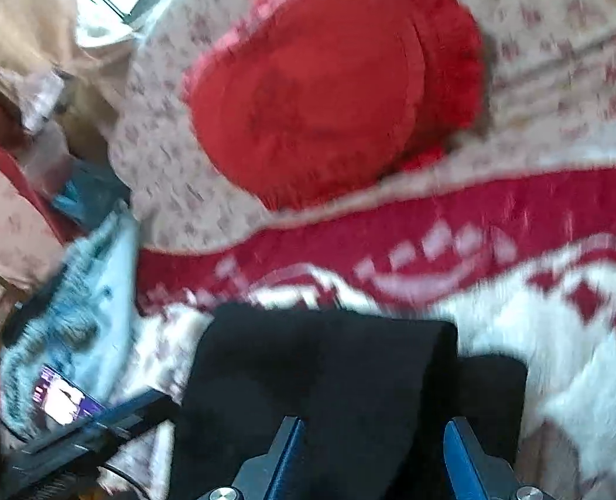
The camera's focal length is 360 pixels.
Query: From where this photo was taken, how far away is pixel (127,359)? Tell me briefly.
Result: I'd say 537 mm.
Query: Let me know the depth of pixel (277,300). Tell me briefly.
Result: It's about 313 mm away.
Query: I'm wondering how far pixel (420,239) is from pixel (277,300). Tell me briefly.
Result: They're about 132 mm apart.
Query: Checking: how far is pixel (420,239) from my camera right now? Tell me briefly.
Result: It's about 255 mm away.
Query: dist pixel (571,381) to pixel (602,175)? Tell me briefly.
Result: Around 161 mm.
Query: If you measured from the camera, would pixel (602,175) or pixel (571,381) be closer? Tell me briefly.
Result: Pixel (571,381), I think.
